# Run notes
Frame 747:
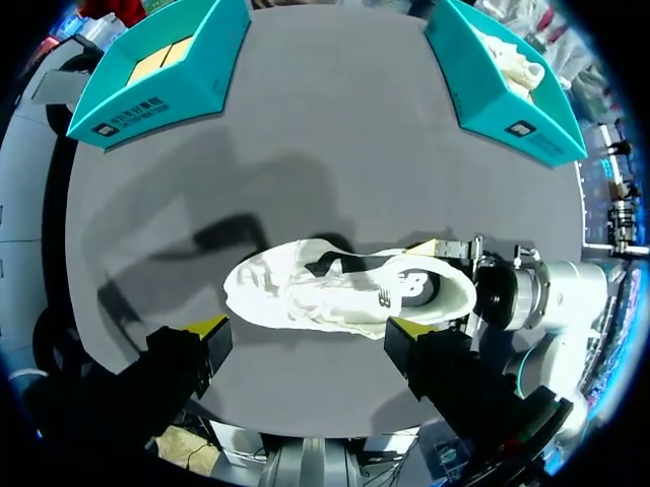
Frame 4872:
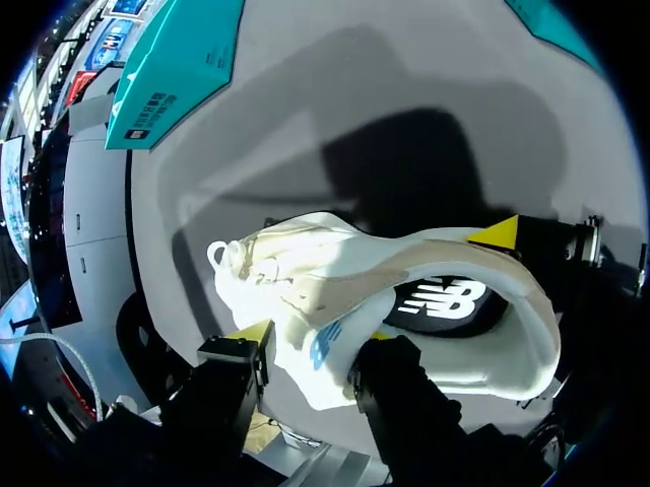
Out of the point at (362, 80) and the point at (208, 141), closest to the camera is the point at (362, 80).
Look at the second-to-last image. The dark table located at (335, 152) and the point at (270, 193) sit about 10.8 cm from each other.
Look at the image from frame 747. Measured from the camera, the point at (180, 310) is 29.8 cm away.
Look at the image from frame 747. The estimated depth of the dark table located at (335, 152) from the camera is 28.4 cm.
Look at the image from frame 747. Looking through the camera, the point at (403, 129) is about 28.0 cm away.
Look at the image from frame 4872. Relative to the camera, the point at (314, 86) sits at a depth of 17.8 cm.
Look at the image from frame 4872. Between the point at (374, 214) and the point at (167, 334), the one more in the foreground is the point at (374, 214).
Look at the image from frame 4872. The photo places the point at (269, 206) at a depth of 22.9 cm.
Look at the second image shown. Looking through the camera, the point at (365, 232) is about 18.3 cm away.
